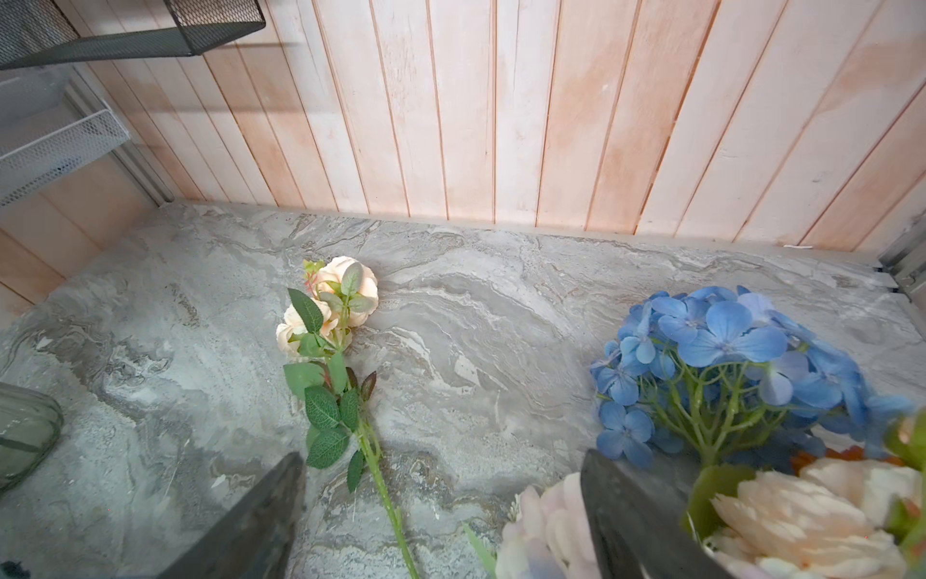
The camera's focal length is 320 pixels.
Horizontally, the broad green leaf at pixel x=323, y=413 is offset from the gripper to the left.
Measured against the claw, the stem at pixel x=364, y=433 lies left.
The approach-axis offset between the TCP and the broad green leaf at pixel x=323, y=413 is 6.6 inches.
